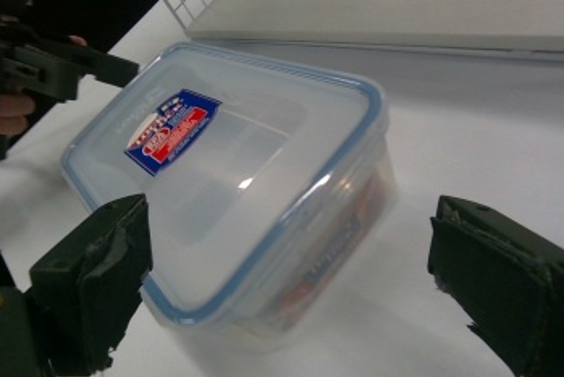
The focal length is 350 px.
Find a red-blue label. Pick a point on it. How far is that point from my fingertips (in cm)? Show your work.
Where the fingertips would meet: pixel (287, 214), depth: about 11.2 cm
Red-blue label: pixel (172, 130), depth: about 18.8 cm
Ahead = object depth - fingertip depth = 18.8 - 11.2 = 7.6 cm
Right of the fingertips: about -5.6 cm
Down from the fingertips: about -4.0 cm
Total distance = sqrt(ahead^2 + right^2 + down^2) = sqrt(7.6^2 + (-5.6)^2 + (-4.0)^2) = 10.3 cm
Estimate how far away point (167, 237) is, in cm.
14.8
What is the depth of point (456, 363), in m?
0.14
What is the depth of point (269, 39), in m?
0.33
